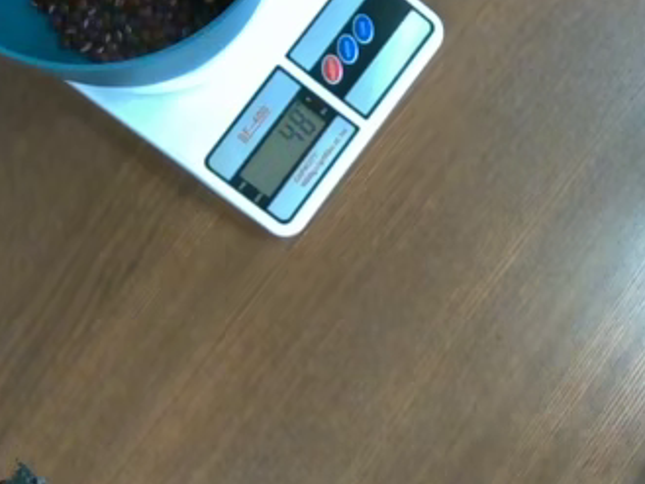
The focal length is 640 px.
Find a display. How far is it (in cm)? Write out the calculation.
Location: (297, 132)
Edge pixels: (254, 188), (312, 111)
Size in pixels = sqrt((312 - 254)^2 + (188 - 111)^2) = 96 px
Physical size ≈ 5.2 cm
Depth = focal length * physical size / size in pixels = 640 * 5.2 / 96 = 34.7 cm
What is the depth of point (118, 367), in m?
0.348
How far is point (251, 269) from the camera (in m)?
0.356
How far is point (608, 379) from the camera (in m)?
0.360
